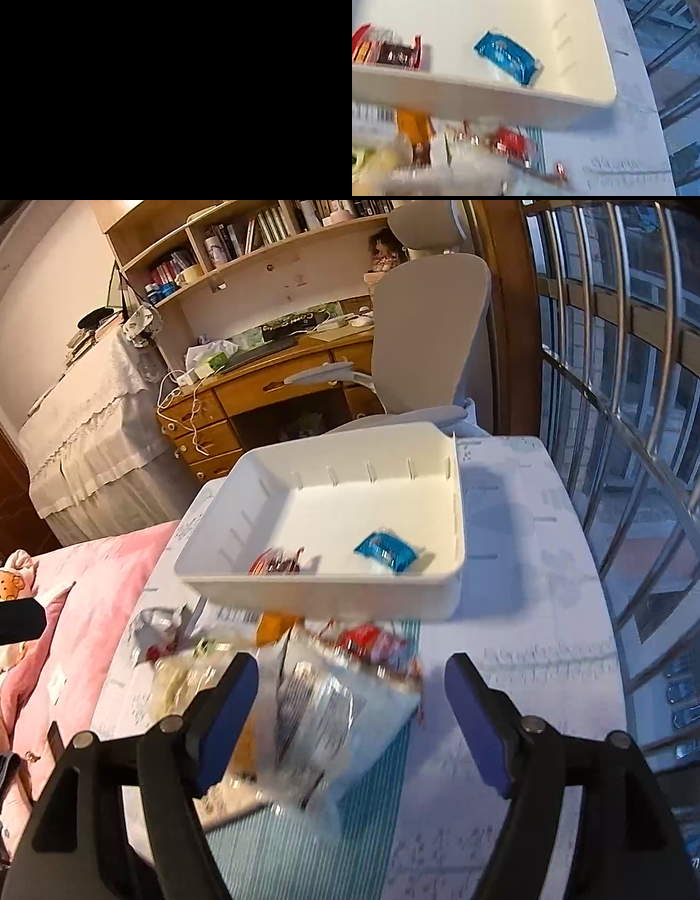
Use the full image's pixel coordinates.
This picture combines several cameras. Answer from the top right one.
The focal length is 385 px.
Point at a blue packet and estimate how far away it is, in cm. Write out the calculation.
Position in the image: (505, 55)
Edge pixels: (481, 37), (535, 76)
Apparent span = √((535 - 481)² + (76 - 37)²) = 67 px
Real span ≈ 7.5 cm
Depth = focal length × real span / apparent span = 385 × 7.5 / 67 = 43.1 cm
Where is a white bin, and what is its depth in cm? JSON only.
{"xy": [448, 89], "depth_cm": 32.6}
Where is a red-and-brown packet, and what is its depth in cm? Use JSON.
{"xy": [386, 51], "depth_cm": 37.7}
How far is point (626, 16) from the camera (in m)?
0.572
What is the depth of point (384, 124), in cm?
33.5
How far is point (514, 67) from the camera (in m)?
0.423
